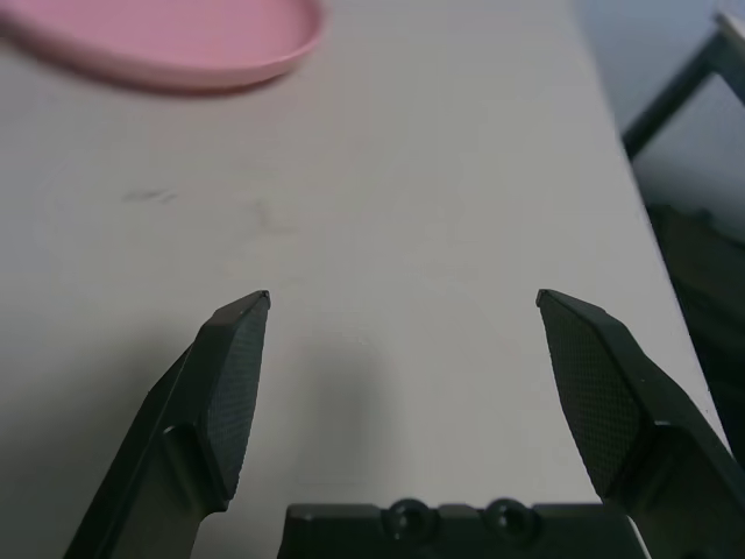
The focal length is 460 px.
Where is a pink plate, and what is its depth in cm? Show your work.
Location: (163, 41)
Edges: (27, 46), (313, 46)
Apparent size = 313 - 27 = 286 px
Physical size ≈ 15.0 cm
Depth = focal length * physical size / apparent size = 460 * 15.0 / 286 = 24.1 cm
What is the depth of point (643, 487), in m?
0.08
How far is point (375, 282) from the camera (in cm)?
20.8
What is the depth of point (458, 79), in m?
0.35
